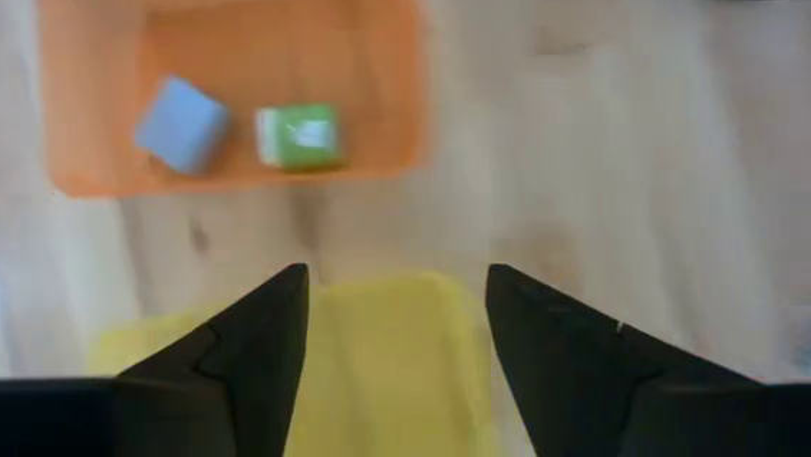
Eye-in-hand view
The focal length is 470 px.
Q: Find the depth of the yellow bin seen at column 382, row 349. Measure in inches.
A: 11 in
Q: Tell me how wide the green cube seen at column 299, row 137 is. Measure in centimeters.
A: 4 cm
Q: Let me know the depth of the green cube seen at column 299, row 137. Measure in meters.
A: 0.24 m
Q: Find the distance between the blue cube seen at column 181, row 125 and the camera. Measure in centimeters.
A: 26 cm
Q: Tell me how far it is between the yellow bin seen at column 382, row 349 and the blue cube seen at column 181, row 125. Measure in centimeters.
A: 17 cm
